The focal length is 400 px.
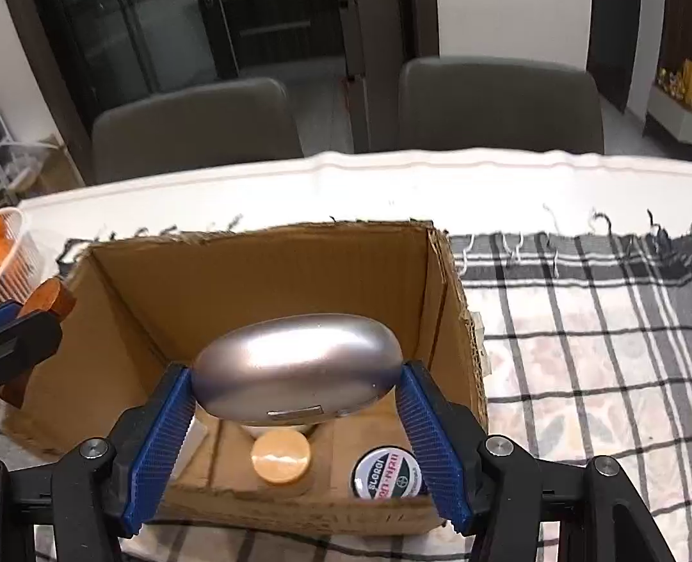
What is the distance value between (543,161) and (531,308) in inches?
10.96

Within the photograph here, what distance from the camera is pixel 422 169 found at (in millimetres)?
512

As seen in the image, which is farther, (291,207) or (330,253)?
(291,207)

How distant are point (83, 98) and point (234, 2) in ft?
6.18

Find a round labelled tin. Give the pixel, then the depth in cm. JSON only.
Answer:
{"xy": [385, 473], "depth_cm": 23.3}

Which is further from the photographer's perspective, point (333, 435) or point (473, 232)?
point (473, 232)

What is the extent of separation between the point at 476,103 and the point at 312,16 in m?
2.77

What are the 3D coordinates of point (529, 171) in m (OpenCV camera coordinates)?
(0.260, -0.148, 0.494)

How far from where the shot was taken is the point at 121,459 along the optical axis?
64 millimetres

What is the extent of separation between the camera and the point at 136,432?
73 millimetres

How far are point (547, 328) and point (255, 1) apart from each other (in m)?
3.23

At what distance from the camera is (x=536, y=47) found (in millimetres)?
1084

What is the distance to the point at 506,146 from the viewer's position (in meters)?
0.57

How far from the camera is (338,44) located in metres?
2.77

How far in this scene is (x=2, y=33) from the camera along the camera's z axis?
0.88m

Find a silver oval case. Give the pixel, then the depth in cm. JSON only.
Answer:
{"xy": [298, 371], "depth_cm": 9.8}

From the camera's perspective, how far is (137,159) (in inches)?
22.45

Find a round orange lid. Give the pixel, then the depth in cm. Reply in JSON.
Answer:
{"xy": [281, 456], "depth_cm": 24.0}

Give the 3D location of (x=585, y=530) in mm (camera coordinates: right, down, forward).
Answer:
(50, 50, 57)

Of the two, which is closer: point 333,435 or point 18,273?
point 333,435
